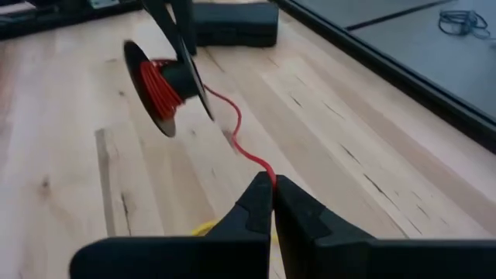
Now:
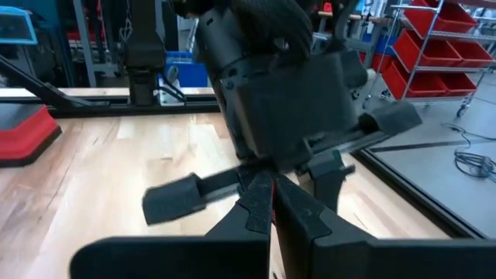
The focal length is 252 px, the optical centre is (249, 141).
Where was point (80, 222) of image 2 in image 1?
[39, 128]
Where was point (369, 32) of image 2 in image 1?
out of view
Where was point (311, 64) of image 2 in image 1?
moved
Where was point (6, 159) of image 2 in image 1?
out of view
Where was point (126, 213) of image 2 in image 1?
[80, 113]
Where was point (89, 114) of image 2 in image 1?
[18, 32]
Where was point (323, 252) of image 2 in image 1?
on the gripper
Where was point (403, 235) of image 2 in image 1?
[338, 83]
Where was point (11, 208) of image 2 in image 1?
out of view
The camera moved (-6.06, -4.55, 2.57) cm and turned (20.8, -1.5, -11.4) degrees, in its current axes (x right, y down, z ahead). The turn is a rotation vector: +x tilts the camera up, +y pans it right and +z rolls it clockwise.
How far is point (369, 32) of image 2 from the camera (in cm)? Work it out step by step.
Match in image 1: out of view, so can't triangulate
Estimated depth ~ 318.3 cm
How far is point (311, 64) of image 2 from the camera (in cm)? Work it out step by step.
Match in image 1: it moved, so can't triangulate
Estimated depth ~ 10.5 cm
